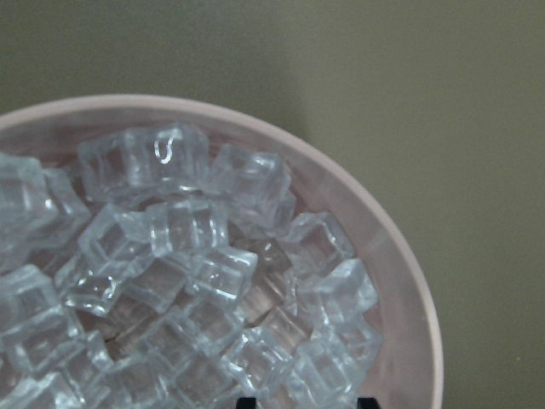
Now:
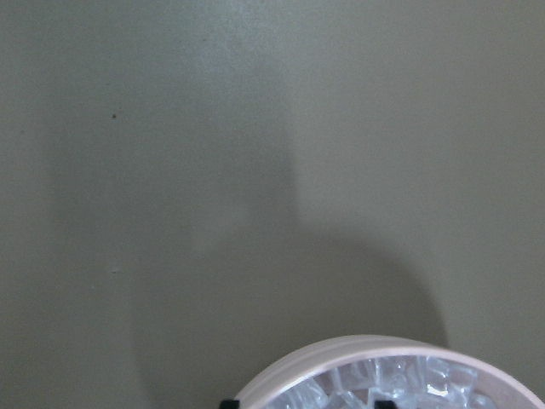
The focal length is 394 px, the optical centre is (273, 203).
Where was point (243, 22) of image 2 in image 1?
out of view
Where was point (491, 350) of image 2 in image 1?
[374, 185]
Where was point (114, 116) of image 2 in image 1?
out of view
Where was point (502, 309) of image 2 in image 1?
[386, 133]
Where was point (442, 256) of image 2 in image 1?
[303, 66]
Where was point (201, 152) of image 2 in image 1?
out of view
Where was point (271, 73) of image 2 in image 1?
out of view
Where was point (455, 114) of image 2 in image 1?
out of view
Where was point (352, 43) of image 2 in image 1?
out of view
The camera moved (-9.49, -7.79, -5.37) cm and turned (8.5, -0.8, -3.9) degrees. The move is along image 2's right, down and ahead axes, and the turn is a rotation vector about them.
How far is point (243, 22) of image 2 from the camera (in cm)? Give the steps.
In image 1: out of view, so can't triangulate
Depth ~ 25.4 cm
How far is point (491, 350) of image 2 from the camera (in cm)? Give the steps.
In image 1: (374, 185)
Lens distortion: small
With the camera's turn undone = (374, 185) rotated by (-8.5, 0.8, 3.9) degrees = (379, 251)
Disparity in x = 379 - 491 = -112 px
Pixels from centre = 379 - 273 = 106 px
Depth = (focal length * move right - pixels from centre * move ahead) / disparity = (394 * (-9.49) - 106 * (-5.37)) / (-112) = (-3739.06 - (-569.22)) / (-112) = -3169.84 / (-112) = 28.3 cm
